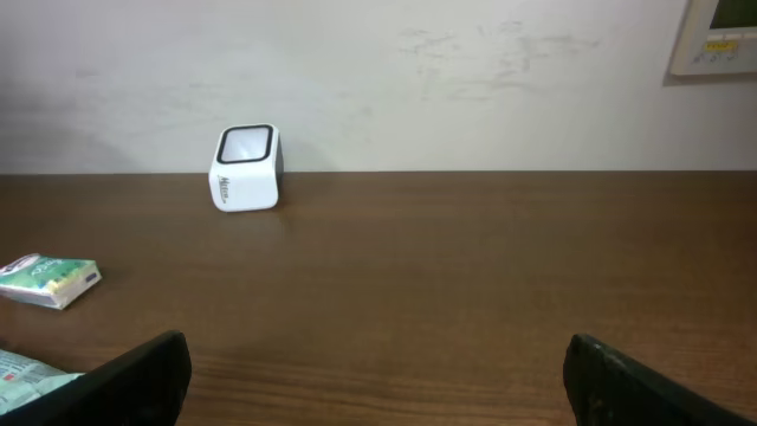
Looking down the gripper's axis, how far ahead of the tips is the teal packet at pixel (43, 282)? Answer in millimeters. 228
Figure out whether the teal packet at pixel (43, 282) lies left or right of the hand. left
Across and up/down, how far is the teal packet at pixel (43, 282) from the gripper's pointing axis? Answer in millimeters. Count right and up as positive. -319, -141
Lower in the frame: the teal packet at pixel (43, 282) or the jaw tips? the jaw tips
